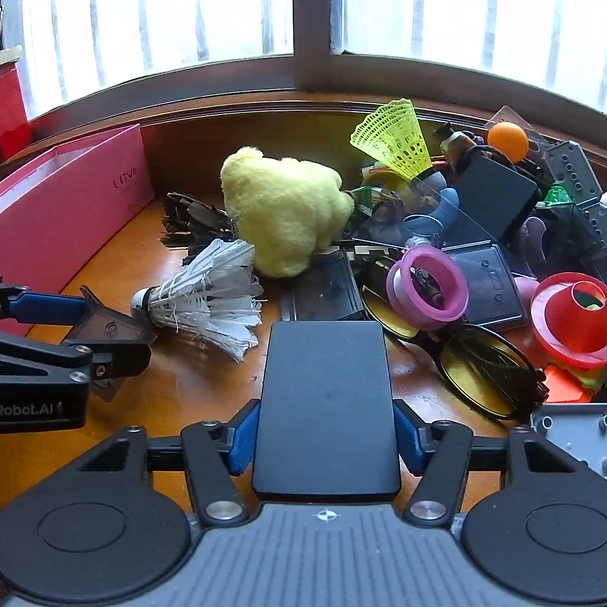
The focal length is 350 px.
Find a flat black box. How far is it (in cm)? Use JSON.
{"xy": [326, 411], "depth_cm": 12.3}
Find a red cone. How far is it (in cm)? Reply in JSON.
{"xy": [578, 318], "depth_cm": 16.1}
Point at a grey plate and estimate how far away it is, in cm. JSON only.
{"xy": [578, 437], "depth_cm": 14.4}
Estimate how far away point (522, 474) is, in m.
0.063
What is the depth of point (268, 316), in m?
0.215
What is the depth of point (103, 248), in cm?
28.3
